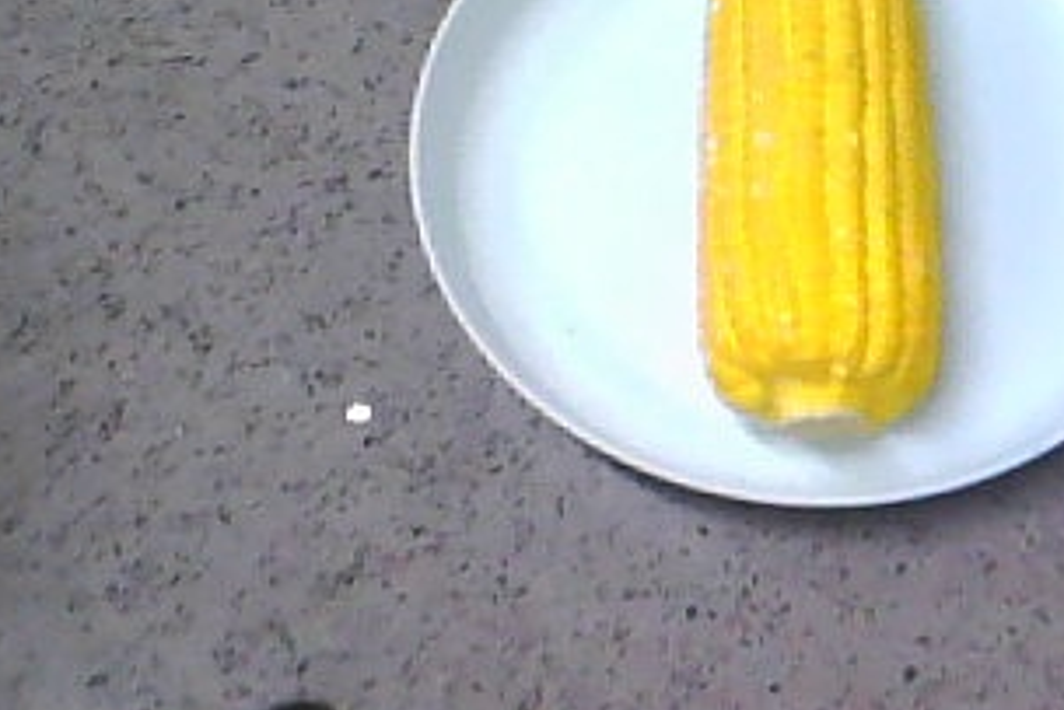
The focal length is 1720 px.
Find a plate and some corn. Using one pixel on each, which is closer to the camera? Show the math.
Plate: pixel (558, 106), depth ≈ 41.1 cm
Corn: pixel (820, 201), depth ≈ 34.9 cm
Depths: 34.9 < 41.1
Answer: corn
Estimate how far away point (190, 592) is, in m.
0.360
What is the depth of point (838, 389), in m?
0.345
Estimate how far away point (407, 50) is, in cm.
42.2
